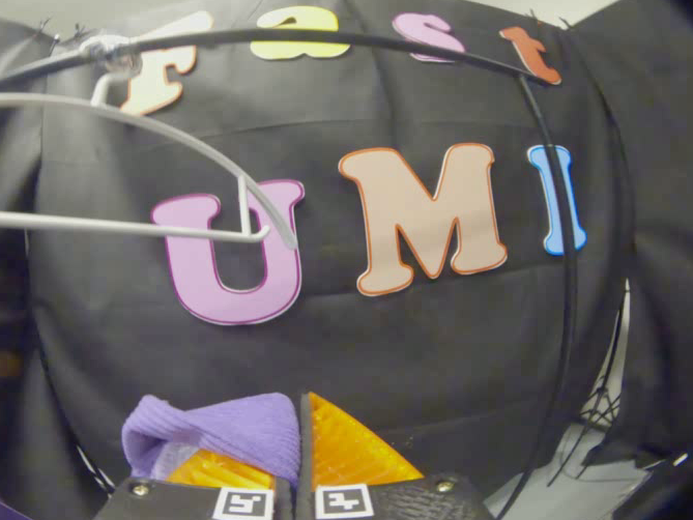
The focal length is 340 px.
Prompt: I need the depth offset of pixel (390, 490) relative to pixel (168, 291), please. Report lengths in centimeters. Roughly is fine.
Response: Just about -48 centimetres.

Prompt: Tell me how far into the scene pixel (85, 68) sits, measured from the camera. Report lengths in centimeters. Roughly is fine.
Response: I'd say 53 centimetres.

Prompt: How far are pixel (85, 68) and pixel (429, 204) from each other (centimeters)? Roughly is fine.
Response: That's roughly 97 centimetres.

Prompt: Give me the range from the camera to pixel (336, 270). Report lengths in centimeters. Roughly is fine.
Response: The camera is 60 centimetres from pixel (336, 270).

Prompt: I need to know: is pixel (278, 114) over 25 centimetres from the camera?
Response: yep

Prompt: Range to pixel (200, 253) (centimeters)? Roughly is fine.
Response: Around 57 centimetres.

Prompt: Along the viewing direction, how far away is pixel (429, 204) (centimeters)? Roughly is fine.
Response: Its depth is about 61 centimetres.

